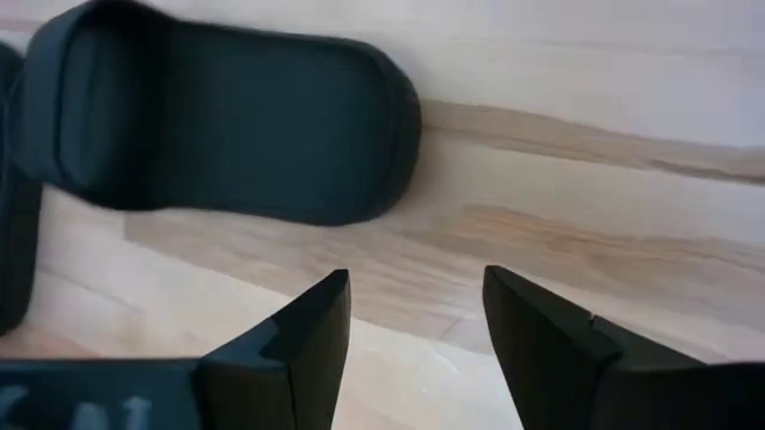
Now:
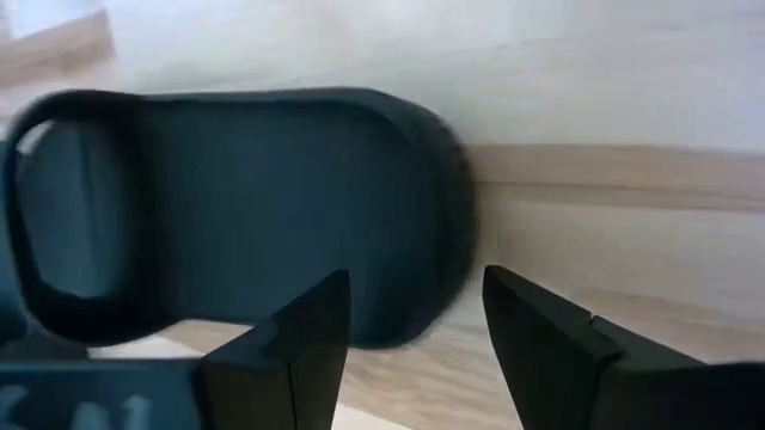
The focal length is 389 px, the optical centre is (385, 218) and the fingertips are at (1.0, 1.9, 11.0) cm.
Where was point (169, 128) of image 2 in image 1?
[193, 51]
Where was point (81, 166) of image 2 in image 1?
[90, 69]
